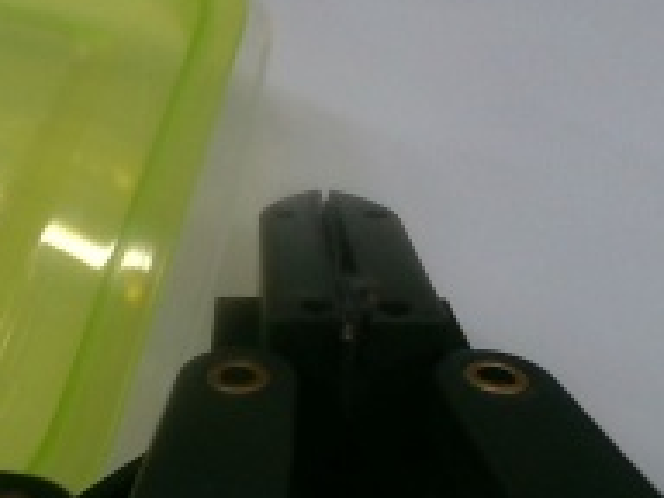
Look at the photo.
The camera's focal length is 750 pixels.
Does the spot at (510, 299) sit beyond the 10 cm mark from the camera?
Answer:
yes
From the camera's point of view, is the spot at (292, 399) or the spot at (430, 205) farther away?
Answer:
spot at (430, 205)
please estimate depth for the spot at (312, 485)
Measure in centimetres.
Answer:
8.0
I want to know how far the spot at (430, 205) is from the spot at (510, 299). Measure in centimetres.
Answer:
2.6
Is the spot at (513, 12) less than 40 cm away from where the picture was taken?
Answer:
yes
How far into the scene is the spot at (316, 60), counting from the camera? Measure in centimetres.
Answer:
18.4
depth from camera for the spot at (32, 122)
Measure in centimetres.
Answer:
15.7
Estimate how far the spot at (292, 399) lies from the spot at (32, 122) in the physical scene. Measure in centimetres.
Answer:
11.5
